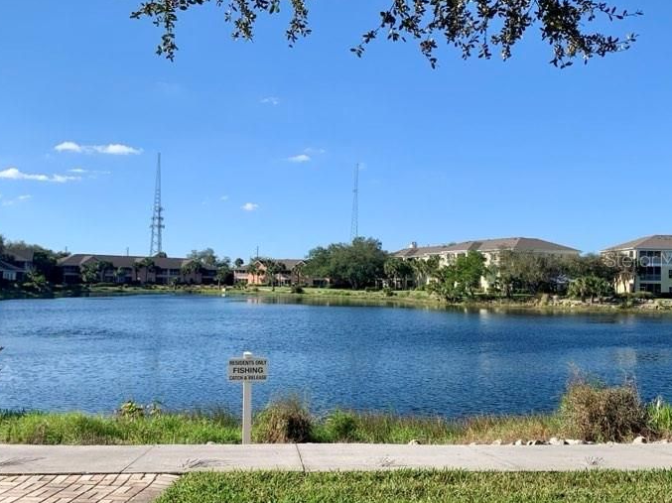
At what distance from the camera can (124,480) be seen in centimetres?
705

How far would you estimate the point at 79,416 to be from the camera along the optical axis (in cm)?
1114

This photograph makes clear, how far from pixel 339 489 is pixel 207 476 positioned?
1477 mm

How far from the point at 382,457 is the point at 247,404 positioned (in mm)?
2457

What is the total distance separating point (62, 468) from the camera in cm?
755

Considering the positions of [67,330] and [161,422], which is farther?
[67,330]

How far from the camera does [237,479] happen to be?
699cm

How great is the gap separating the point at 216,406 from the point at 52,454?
10.0m

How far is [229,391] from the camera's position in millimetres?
22010

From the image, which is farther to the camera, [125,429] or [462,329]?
[462,329]

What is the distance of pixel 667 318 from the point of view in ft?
239

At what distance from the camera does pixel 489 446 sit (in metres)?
9.57

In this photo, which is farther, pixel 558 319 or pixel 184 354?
pixel 558 319

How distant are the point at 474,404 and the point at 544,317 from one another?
5527 cm

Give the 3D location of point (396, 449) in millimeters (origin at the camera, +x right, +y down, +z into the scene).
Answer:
(826, 2712, 9100)

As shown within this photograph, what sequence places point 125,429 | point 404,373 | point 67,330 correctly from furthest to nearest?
point 67,330, point 404,373, point 125,429

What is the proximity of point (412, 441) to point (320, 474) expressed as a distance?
159 inches

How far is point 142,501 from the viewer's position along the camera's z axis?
6253 millimetres

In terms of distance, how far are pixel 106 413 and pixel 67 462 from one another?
1093cm

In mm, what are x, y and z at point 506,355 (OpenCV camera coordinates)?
(9288, 5681, 36417)

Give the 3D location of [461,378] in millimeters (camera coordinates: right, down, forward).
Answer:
(5043, 5131, 26955)

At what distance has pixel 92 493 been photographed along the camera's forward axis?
6.53 meters

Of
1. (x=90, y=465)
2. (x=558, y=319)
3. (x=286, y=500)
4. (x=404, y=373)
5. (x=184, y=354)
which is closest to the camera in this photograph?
(x=286, y=500)
